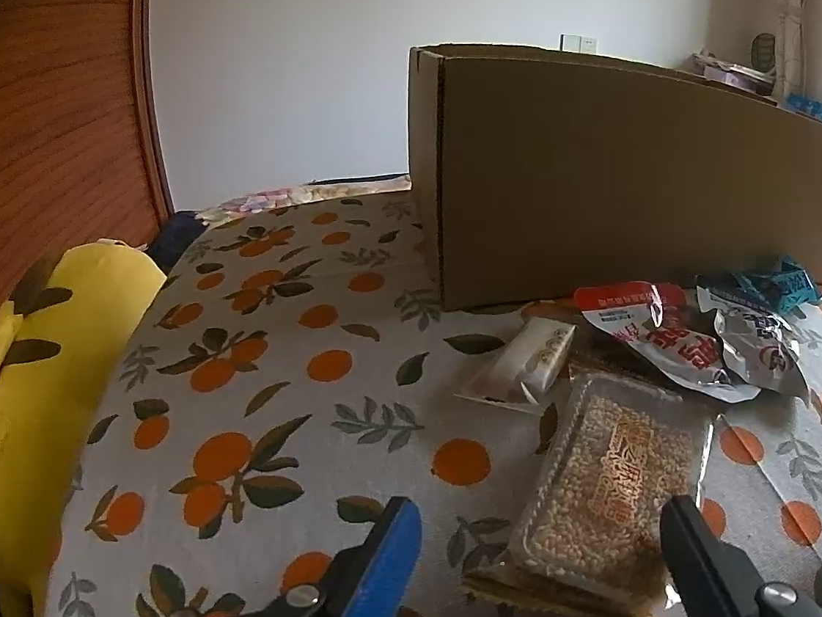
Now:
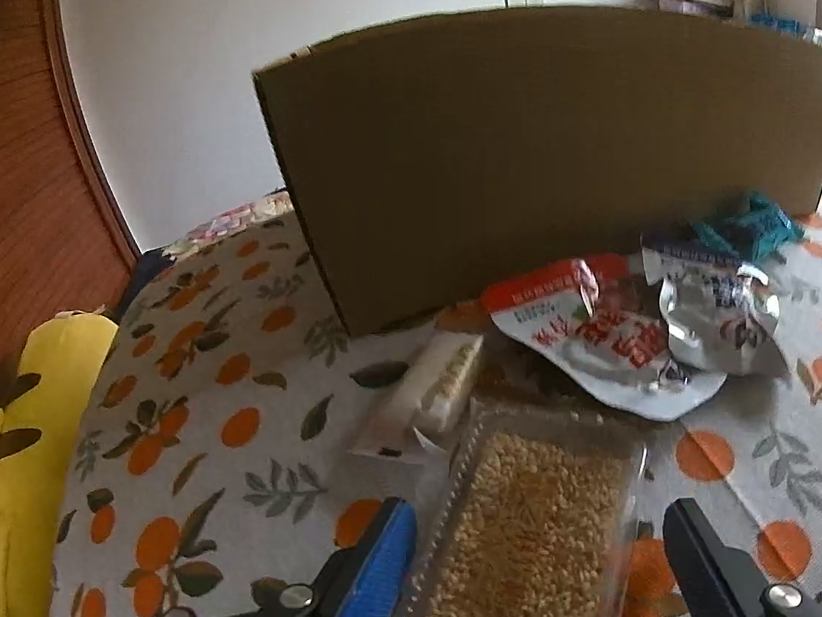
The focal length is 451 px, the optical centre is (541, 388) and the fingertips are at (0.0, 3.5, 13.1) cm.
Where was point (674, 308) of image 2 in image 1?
[723, 332]
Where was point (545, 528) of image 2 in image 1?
[641, 467]
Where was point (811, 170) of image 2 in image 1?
out of view
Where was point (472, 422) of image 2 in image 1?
[574, 385]
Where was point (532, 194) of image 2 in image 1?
[623, 222]
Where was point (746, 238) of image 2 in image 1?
[776, 293]
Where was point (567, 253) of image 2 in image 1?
[637, 277]
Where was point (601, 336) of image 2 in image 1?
[669, 342]
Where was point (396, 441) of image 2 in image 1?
[500, 393]
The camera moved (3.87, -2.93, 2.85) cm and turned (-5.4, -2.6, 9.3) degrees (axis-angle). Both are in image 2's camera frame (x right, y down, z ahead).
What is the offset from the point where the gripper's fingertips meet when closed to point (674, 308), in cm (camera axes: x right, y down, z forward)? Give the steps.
Same point in image 1: (723, 332)
Lens distortion: too large to triangulate
Depth ≈ 16.5 cm
Right of the camera ≈ 5.1 cm
Down from the camera ≈ -3.1 cm
From the fingertips = (right, down, depth) - fingertips = (5.1, -3.1, 16.5) - (0.0, 3.5, 13.1) = (5.1, -6.6, 3.4) cm
Between the fingers? no
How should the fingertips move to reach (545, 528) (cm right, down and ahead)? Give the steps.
Same point in image 1: (641, 467)
Lens distortion: small
Corrected for the turn = (641, 467) rotated by (5.4, 2.6, -9.3) degrees = (670, 406)
Shift in x = 670 - 545 = 125 px
Pixels from centre = 670 - 541 = 129 px
Depth = (focal length * move right - pixels from centre * move ahead) / shift = (451 * 3.87 - 129 * 2.85) / 125 = (1745.37 - 367.65) / 125 = 1377.72 / 125 = 11.0 cm
Right of the camera = (x - centre x) * depth / focal length = (545 - 541) * 11.0 / 451 = 0.1 cm
Down from the camera = (y - centre y) * depth / focal length = (528 - 388) * 11.0 / 451 = 3.4 cm
From the fingertips = (right, down, depth) - fingertips = (0.1, 3.4, 11.0) - (0.0, 3.5, 13.1) = (0.1, -0.1, -2.1) cm
Between the fingers? yes
